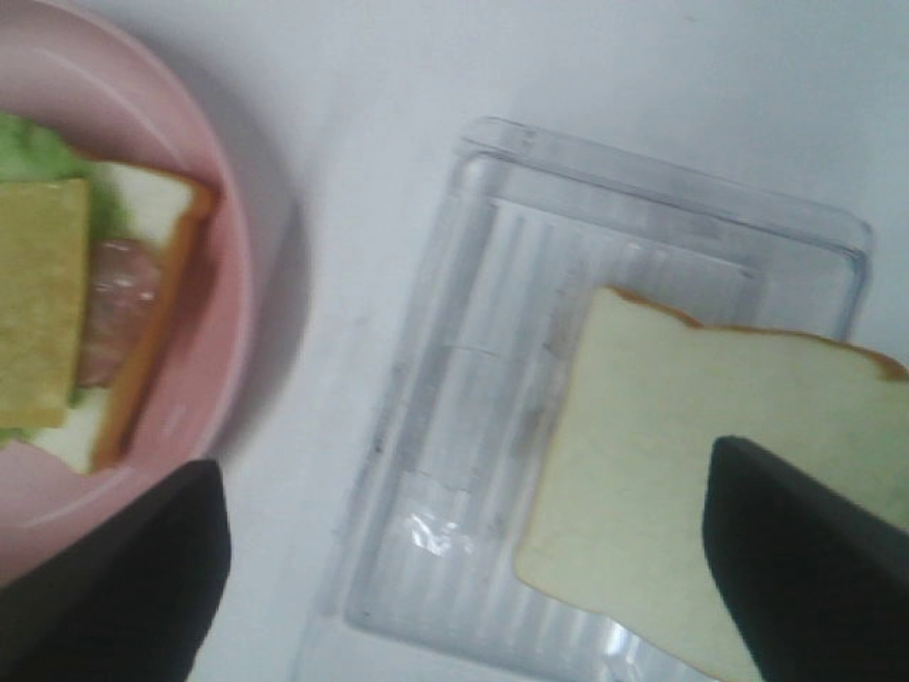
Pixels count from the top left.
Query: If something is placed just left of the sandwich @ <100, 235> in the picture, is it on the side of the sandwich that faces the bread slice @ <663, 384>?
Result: no
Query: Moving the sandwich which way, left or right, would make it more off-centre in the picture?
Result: left
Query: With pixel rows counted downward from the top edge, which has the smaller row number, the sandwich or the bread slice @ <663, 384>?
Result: the sandwich
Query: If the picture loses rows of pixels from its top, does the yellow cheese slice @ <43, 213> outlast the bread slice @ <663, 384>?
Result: no
